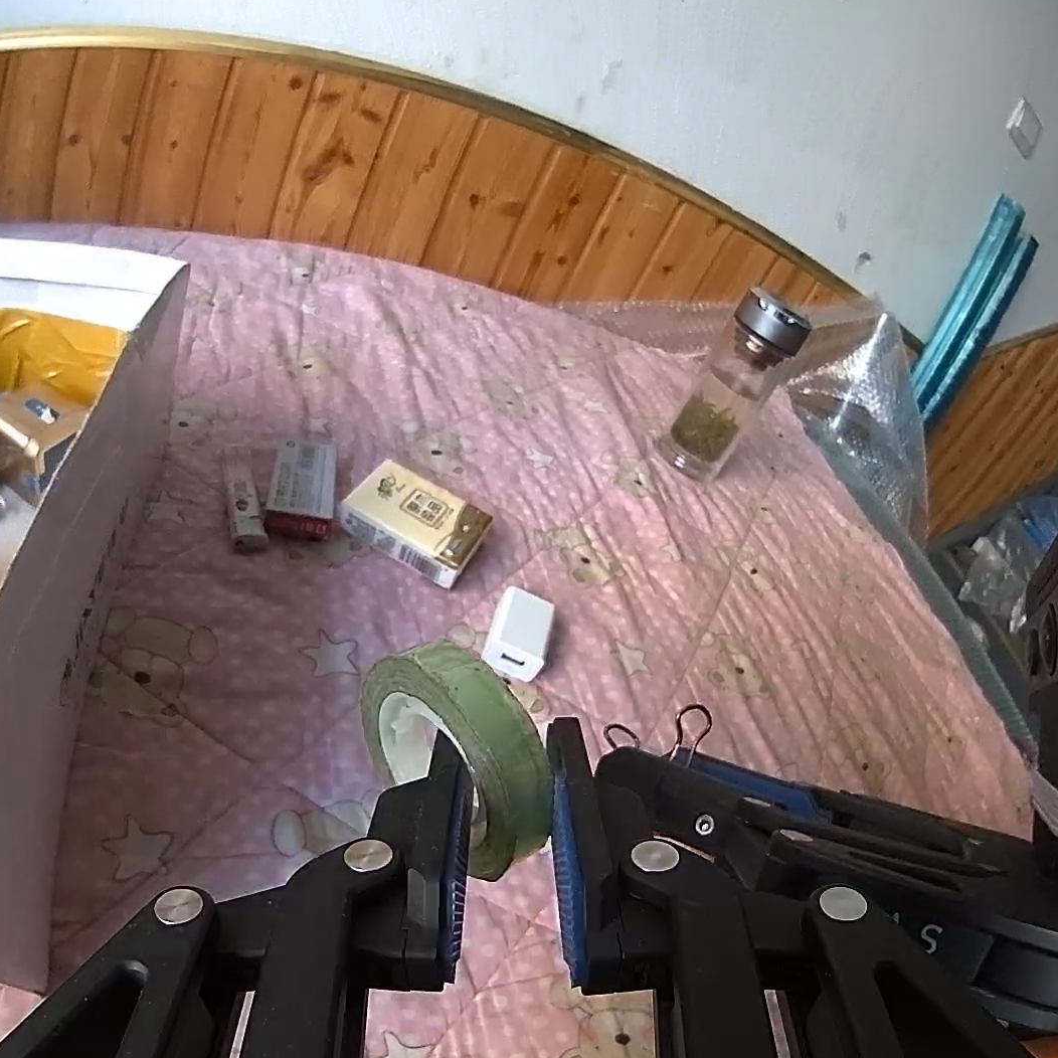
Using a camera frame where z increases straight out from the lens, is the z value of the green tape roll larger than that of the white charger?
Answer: no
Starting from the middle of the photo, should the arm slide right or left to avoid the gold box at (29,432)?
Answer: right
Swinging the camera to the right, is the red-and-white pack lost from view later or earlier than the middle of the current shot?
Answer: earlier
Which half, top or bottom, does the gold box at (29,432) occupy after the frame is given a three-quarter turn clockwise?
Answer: bottom
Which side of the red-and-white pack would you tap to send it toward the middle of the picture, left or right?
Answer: left
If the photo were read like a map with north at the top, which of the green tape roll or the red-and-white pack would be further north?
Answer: the red-and-white pack
